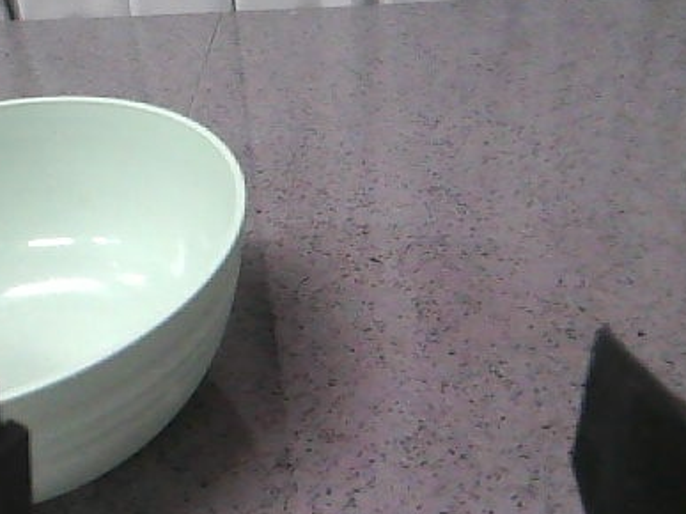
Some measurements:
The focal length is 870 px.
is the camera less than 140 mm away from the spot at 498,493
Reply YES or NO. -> NO.
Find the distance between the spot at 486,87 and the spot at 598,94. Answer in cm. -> 7.1 cm.
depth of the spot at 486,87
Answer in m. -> 0.598 m.
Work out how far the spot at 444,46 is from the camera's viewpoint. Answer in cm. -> 65.5 cm.
